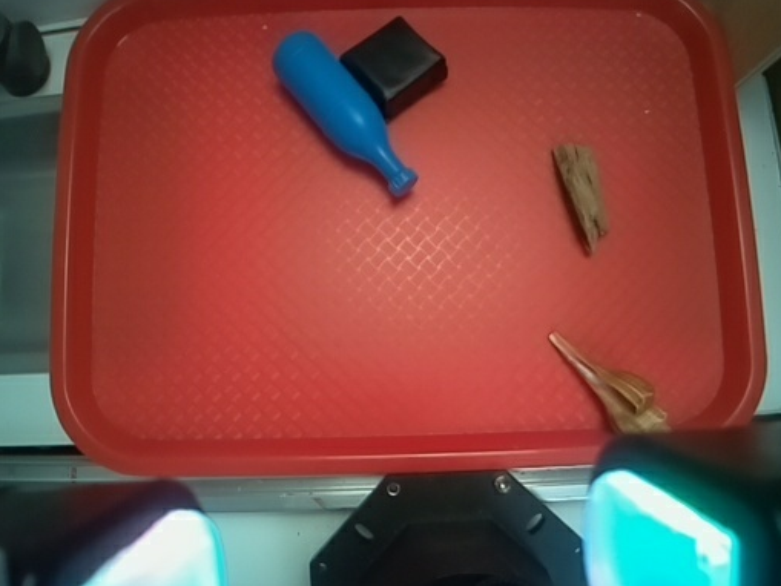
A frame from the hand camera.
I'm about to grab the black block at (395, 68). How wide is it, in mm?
47 millimeters

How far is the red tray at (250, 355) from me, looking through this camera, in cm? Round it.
30 centimeters

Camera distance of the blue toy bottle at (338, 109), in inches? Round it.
11 inches

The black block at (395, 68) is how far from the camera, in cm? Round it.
29 centimeters

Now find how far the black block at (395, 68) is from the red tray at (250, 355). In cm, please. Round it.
19 centimeters

